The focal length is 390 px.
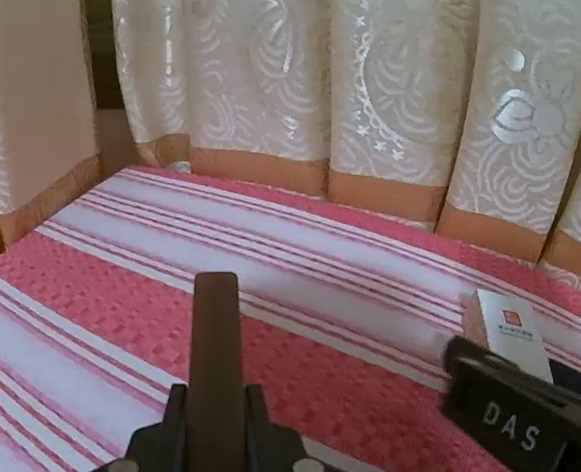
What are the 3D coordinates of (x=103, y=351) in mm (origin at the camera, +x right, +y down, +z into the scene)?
(-93, 57, 168)

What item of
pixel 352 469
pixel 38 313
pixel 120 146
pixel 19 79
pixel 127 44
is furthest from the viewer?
pixel 120 146

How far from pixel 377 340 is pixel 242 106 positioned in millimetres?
204

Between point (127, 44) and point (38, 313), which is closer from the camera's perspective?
point (38, 313)

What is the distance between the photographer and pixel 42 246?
23.7cm

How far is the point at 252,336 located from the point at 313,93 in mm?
183

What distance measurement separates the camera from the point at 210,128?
1.033 feet

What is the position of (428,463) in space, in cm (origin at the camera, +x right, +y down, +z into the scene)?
(6.5, 9.4, 13.8)

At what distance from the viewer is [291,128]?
0.293 m

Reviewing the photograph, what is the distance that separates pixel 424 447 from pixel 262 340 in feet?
0.316

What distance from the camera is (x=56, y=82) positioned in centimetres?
25.1

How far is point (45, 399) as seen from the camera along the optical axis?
139 mm

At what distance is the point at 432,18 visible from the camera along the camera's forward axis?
217mm

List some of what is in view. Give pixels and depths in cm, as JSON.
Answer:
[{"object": "dark brown flat bar", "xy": [217, 348], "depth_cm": 10.9}, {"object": "white box", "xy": [513, 329], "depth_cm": 17.7}]

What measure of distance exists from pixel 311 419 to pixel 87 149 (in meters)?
0.301

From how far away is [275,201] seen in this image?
310 mm

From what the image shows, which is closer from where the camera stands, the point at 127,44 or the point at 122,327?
the point at 122,327

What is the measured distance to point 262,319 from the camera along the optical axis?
0.200 meters
